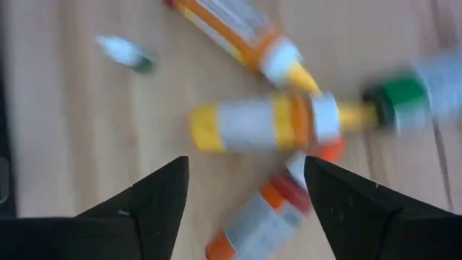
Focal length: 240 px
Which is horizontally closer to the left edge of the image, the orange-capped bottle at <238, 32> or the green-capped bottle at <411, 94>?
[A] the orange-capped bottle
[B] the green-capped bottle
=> [A] the orange-capped bottle
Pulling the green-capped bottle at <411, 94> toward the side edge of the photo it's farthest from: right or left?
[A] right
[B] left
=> [B] left
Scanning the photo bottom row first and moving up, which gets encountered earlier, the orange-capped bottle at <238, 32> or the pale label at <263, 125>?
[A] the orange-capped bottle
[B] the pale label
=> [B] the pale label
